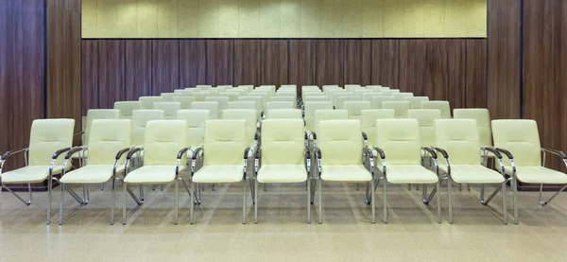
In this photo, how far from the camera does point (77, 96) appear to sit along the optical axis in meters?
6.59

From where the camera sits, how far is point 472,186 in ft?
19.2

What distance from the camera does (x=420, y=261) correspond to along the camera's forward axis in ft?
11.3

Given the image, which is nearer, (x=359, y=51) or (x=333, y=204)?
(x=333, y=204)

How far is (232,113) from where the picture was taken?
20.2 ft

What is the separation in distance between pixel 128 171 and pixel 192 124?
1.52 metres

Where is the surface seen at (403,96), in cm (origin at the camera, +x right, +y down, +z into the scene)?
(259, -76, 952)

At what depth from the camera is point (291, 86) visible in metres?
13.3

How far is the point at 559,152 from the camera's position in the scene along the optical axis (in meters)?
4.61

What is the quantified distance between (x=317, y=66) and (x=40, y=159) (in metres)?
11.4

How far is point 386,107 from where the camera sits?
24.0 ft

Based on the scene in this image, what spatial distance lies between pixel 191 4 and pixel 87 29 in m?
3.67

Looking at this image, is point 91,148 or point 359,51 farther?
point 359,51

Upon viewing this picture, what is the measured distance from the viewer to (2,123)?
18.9 ft

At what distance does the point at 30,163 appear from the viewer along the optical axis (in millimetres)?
5090

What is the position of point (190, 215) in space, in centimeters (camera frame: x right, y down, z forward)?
(-95, 86, 448)

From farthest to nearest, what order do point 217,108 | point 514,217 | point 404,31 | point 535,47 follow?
point 404,31 → point 217,108 → point 535,47 → point 514,217

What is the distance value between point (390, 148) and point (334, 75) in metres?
10.8

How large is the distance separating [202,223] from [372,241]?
5.53 ft

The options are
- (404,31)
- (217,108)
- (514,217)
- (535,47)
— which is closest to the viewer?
(514,217)

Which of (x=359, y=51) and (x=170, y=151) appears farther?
(x=359, y=51)

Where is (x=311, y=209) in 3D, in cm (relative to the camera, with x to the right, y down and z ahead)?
(31, 87, 486)

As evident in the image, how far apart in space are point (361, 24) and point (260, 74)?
3915 millimetres
